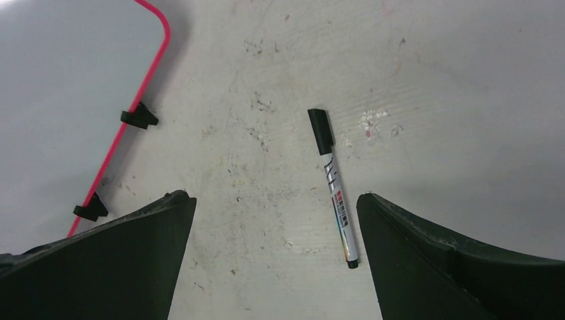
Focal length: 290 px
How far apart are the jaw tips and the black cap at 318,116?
Around 121 mm, I'd say.

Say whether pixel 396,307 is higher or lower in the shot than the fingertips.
Pixel 396,307 is lower in the shot.

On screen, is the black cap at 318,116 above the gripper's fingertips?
Yes.

